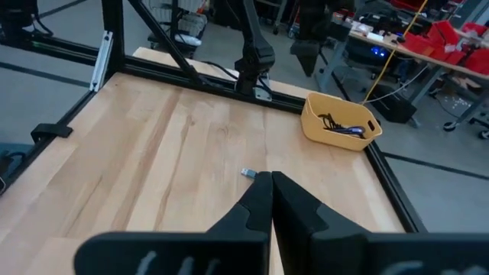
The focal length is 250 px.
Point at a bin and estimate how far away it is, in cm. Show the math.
Location: (328, 132)
Opposite edges: (302, 112), (380, 134)
Size in pixels = sqrt((380 - 302)^2 + (134 - 112)^2) = 81 px
True size ≈ 21.2 cm
Distance from the camera = focal length * true size / size in pixels = 250 * 21.2 / 81 = 65.4 cm
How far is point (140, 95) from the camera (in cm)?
61.7
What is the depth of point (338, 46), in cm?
277.7
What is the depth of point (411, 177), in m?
2.078
